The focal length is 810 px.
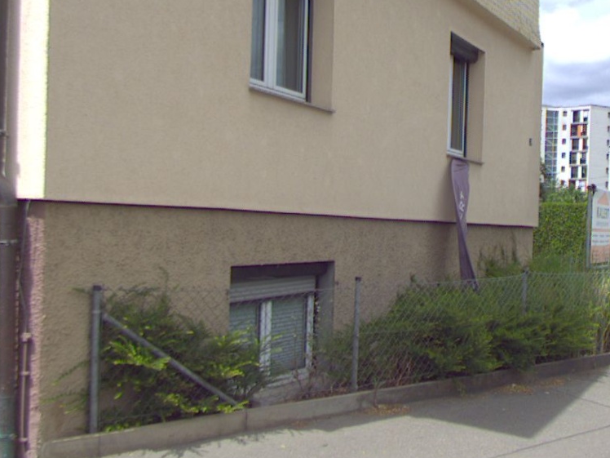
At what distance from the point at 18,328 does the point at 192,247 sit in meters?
1.33

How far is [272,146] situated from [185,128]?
1.02 meters

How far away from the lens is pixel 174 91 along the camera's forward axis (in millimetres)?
5337

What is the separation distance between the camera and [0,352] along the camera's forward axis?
4620 millimetres

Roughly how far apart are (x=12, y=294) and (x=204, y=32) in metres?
2.13

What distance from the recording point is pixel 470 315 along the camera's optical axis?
703 centimetres

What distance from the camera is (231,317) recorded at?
598 centimetres

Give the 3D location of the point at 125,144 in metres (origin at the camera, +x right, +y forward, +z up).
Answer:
(-1.08, 5.03, 0.49)

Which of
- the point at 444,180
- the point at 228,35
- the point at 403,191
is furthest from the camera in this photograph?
the point at 444,180

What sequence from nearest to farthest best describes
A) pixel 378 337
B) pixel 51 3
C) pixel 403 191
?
pixel 51 3, pixel 378 337, pixel 403 191

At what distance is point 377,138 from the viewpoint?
7.76 metres

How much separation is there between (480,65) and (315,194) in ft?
14.6

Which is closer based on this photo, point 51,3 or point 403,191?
point 51,3

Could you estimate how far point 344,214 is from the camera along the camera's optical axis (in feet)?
24.1

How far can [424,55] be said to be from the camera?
8616 millimetres

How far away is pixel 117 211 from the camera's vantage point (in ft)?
16.3

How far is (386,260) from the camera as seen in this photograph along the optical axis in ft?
26.5

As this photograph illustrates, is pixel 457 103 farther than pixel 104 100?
Yes

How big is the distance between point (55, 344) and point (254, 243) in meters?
1.95

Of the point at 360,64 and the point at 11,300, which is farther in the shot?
the point at 360,64

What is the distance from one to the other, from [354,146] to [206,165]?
2111 mm

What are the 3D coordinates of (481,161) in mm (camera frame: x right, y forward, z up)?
(2254, 10192, 829)

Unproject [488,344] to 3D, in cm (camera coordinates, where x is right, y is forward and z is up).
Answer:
(149, 648, -91)
